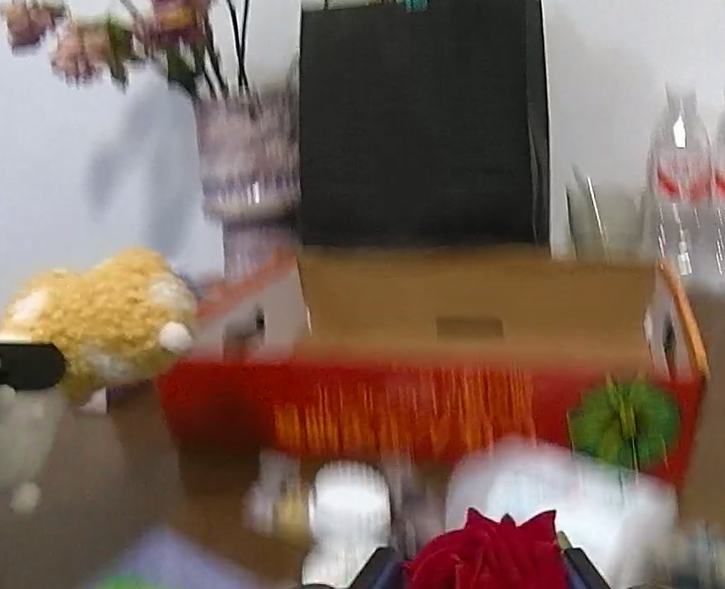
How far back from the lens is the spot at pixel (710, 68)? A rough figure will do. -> 567 mm
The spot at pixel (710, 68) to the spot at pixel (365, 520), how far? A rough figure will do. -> 581 mm
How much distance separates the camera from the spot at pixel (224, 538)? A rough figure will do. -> 307 mm
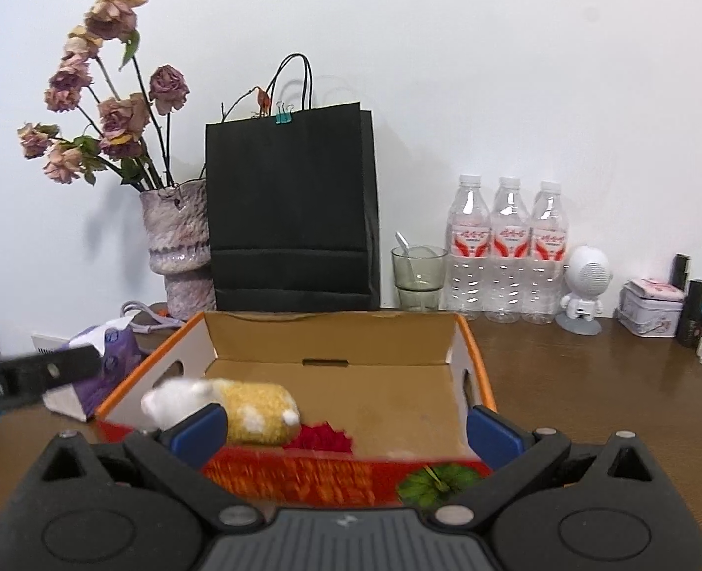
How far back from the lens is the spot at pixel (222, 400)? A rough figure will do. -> 282 mm
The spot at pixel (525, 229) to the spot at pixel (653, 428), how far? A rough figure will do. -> 331 mm
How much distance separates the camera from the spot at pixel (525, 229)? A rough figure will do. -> 499 mm
